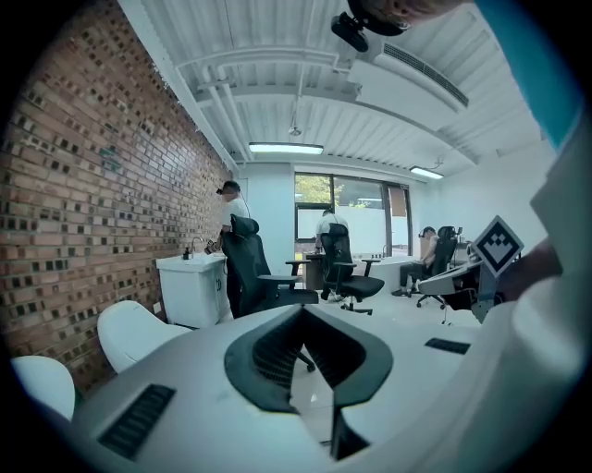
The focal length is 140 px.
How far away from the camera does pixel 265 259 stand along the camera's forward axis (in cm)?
130.7

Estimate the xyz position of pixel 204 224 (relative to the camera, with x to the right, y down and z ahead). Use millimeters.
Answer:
(-1380, -133, 1839)

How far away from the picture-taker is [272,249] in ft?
9.657

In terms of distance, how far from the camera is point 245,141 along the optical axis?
2112mm

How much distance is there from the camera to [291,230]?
3.001 meters

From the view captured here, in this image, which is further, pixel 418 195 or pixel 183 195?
pixel 418 195

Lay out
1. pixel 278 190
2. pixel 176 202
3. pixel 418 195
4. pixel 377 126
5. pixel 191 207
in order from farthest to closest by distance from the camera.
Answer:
1. pixel 418 195
2. pixel 278 190
3. pixel 377 126
4. pixel 191 207
5. pixel 176 202

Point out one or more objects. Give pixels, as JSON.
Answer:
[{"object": "point", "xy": [302, 311]}]

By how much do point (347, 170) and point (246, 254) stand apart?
3157 millimetres

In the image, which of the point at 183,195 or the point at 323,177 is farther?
the point at 323,177

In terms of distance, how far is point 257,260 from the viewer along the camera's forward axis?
1179 millimetres

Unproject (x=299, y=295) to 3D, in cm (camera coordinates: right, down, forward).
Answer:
(0.7, 53.9, 114.9)

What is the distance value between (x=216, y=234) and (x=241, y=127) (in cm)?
175.7

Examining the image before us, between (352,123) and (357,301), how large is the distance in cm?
272.9

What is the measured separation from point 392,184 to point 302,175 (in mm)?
2687

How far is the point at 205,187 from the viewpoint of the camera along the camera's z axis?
1.805 m

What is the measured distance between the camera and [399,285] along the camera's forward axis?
2165 millimetres

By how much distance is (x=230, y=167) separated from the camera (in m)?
2.606
